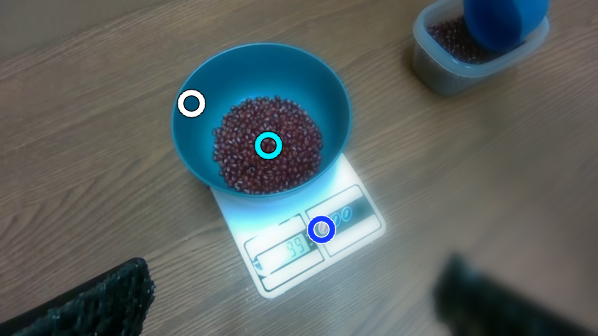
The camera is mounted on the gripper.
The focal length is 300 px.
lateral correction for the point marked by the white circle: left
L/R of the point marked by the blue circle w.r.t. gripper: right
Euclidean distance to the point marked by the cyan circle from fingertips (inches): 9.5
